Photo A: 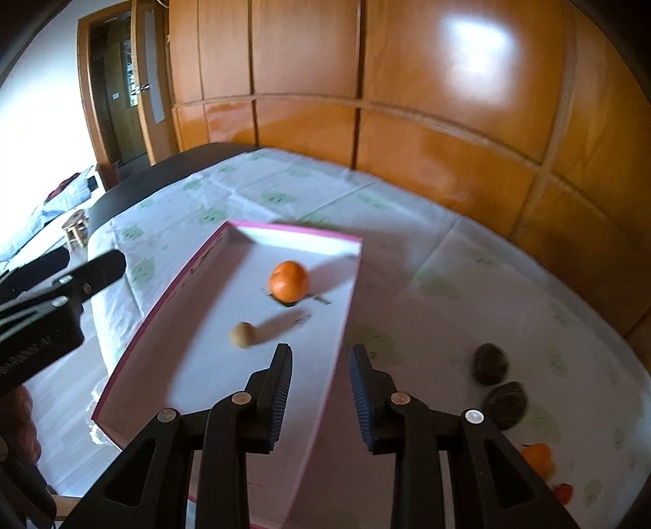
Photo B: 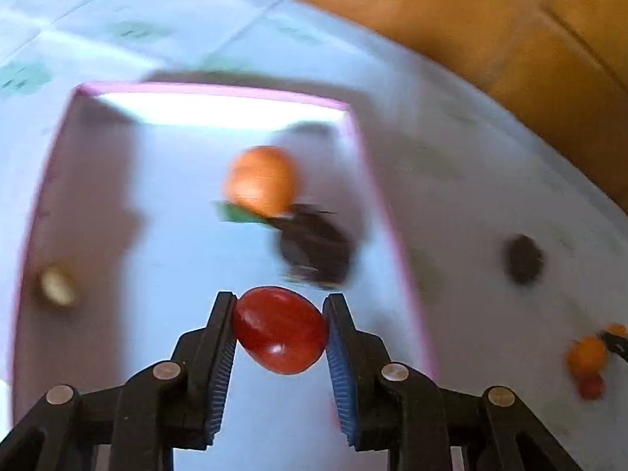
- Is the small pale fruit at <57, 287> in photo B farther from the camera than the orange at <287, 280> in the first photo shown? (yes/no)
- No
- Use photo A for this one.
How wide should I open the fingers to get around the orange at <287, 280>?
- 4.3 cm
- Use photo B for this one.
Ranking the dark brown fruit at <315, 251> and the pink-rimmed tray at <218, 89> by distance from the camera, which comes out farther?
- The pink-rimmed tray
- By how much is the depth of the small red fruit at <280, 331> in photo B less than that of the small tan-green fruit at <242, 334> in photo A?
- 12.0 cm
